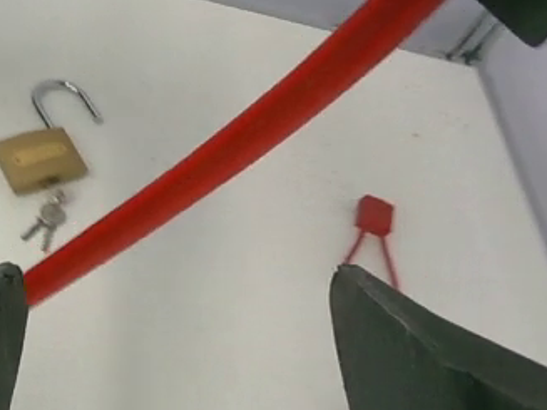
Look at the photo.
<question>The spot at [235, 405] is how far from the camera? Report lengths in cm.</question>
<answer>It's 49.1cm away.</answer>
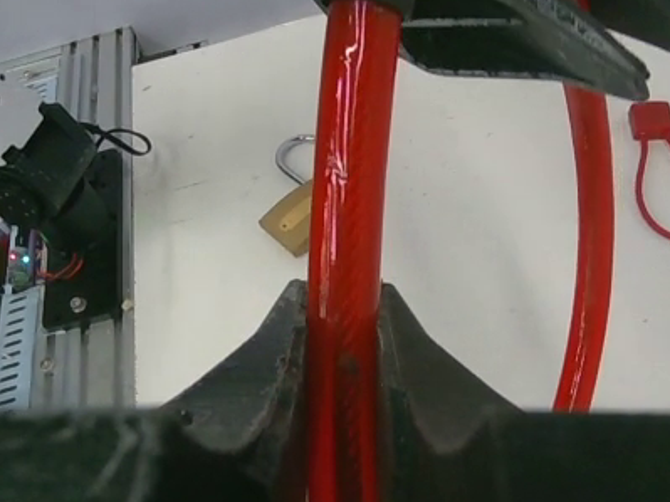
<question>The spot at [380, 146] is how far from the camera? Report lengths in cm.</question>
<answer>It's 11.2cm away.</answer>
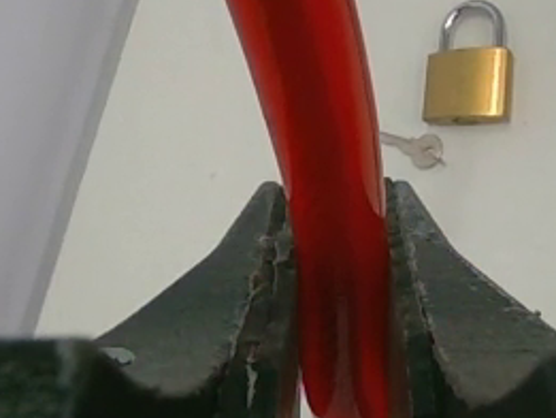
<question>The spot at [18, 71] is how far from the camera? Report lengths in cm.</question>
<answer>It's 60.0cm away.</answer>
